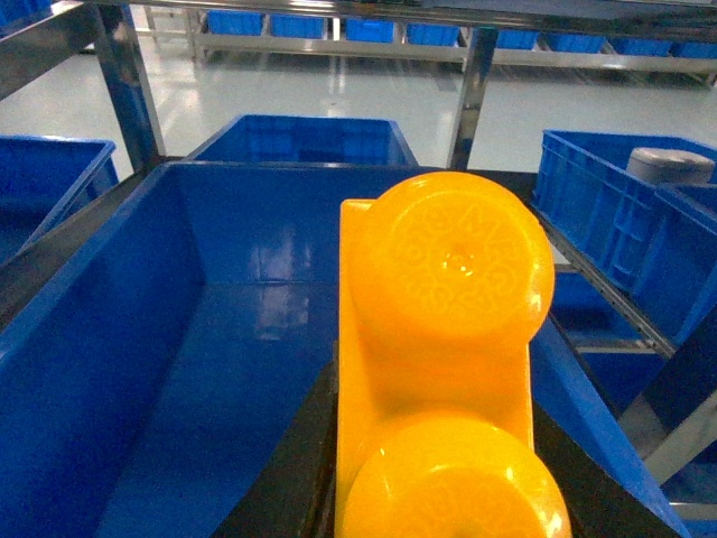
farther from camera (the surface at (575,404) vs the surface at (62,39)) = surface at (62,39)
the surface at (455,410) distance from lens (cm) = 6.8
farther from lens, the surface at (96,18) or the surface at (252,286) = surface at (96,18)
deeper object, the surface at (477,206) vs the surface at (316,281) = surface at (316,281)
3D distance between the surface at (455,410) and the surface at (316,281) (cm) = 56.5
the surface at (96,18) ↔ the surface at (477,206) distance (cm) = 92.1
